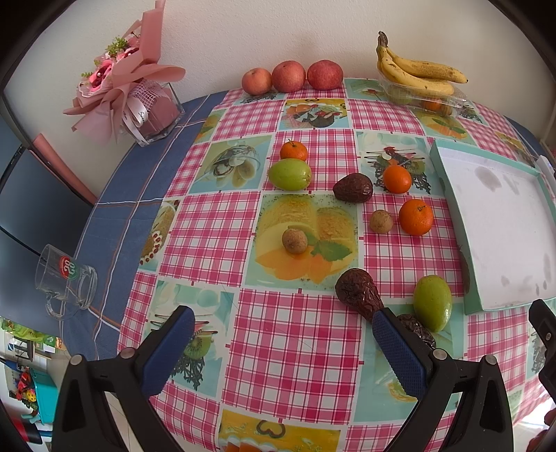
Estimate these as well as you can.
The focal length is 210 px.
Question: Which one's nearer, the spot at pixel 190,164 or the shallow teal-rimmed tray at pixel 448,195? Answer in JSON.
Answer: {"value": "shallow teal-rimmed tray at pixel 448,195"}

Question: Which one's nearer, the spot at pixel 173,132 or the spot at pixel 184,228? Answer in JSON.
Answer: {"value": "spot at pixel 184,228"}

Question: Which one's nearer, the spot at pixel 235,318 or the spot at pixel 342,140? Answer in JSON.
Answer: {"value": "spot at pixel 235,318"}

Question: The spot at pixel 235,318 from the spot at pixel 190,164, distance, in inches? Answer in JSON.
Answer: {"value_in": 10.6}

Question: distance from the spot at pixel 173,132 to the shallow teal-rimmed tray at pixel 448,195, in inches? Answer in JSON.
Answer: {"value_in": 21.3}

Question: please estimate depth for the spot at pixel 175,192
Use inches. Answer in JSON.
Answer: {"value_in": 11.9}

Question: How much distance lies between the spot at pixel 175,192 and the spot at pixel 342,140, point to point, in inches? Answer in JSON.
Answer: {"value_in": 10.6}

